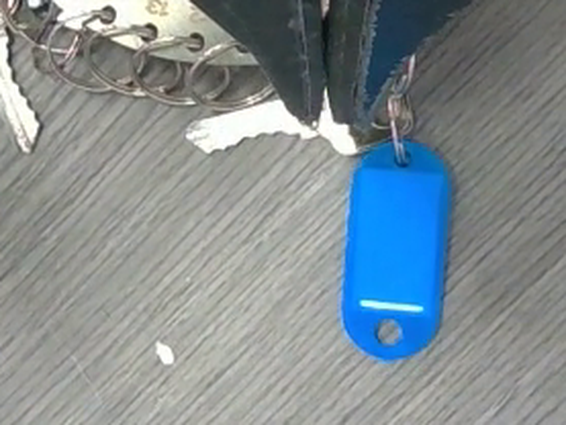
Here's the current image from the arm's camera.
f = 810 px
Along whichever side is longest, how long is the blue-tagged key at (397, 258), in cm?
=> 4.8 centimeters
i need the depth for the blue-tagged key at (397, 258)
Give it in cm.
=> 17.4 centimeters
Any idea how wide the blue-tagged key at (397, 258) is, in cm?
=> 2.2 centimeters
